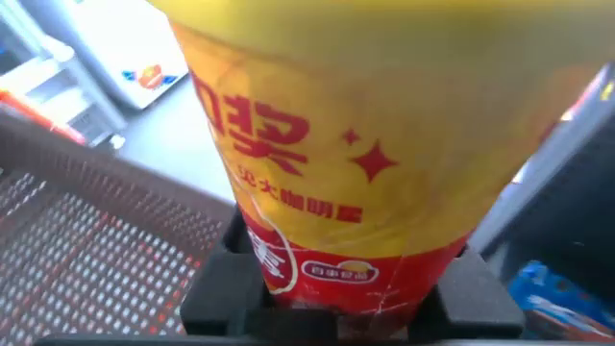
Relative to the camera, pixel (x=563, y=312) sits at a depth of 0.431 metres.
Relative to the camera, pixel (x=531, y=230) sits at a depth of 0.557 metres.
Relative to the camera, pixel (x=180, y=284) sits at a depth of 0.302 metres.
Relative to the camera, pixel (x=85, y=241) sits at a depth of 0.338 metres.
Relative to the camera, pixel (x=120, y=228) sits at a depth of 0.344 metres.
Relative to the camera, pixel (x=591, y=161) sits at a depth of 0.431 metres.
